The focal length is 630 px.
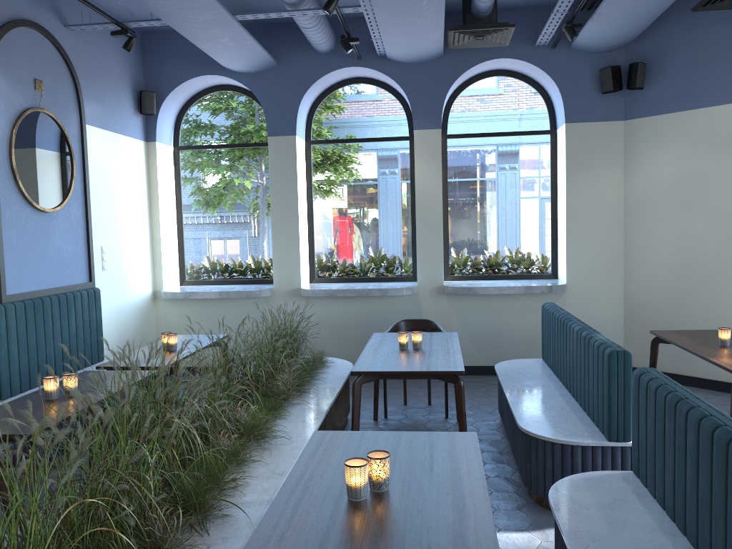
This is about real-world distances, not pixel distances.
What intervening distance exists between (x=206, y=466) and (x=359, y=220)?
4927 mm

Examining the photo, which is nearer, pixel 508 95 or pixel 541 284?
pixel 541 284

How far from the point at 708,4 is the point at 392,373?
407 centimetres

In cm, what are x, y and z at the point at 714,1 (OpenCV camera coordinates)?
(283, -222, 515)

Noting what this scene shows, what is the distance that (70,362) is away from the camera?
5488mm

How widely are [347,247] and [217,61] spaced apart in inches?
98.2

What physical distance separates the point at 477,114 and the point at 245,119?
272cm

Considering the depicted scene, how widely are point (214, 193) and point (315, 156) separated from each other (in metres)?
1.32

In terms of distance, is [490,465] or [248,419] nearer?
[248,419]

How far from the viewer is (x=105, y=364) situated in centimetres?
432

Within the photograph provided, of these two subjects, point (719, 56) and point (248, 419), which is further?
point (719, 56)

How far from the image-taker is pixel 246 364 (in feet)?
13.2

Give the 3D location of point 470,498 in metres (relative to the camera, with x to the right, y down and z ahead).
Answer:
(0.33, 0.72, 2.04)

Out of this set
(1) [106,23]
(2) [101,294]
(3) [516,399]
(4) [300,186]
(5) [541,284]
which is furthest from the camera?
(4) [300,186]

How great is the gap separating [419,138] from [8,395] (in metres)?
4.54

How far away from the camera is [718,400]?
5.71 m

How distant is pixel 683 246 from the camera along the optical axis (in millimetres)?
6200

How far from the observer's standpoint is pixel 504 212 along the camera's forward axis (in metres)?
7.28

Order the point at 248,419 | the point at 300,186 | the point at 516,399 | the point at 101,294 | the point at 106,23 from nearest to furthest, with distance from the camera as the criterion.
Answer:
1. the point at 248,419
2. the point at 516,399
3. the point at 106,23
4. the point at 101,294
5. the point at 300,186

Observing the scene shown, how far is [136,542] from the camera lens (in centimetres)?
227

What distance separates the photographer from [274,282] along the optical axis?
714cm

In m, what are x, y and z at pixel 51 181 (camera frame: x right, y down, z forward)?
(-2.66, -0.79, 5.36)

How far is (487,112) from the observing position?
23.7 feet
